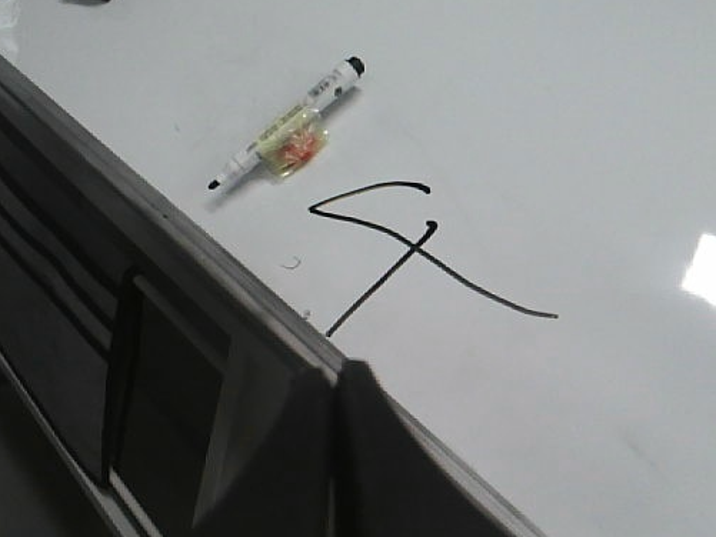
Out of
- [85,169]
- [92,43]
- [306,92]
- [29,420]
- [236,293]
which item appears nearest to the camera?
[236,293]

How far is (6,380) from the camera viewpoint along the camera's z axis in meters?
1.368

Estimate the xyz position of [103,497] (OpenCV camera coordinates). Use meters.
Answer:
(-0.281, 0.252, 0.785)

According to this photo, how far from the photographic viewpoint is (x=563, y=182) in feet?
1.315

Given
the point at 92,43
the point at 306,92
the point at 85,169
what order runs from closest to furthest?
the point at 306,92 < the point at 85,169 < the point at 92,43

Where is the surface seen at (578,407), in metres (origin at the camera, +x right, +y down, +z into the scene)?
(0.106, 0.067, 0.349)

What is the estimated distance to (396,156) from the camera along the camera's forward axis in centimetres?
44.5

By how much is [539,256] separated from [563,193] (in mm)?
41

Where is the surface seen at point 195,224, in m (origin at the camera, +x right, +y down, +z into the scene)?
(-0.111, -0.030, 0.472)

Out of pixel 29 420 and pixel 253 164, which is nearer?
pixel 253 164

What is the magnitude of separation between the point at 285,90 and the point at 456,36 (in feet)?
0.416

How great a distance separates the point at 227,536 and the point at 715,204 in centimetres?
36.3

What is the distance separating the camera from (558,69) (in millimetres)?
432

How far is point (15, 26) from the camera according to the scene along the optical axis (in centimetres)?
63.8

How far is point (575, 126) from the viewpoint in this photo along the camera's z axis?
412mm

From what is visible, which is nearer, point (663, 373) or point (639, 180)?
point (663, 373)

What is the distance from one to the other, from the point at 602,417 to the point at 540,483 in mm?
43

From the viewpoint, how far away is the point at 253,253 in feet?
1.468

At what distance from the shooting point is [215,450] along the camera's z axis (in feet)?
1.911

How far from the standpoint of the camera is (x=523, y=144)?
418mm

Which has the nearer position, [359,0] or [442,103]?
[442,103]

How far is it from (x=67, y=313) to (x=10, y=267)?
5.43 inches

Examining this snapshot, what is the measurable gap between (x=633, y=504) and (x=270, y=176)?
0.287 m
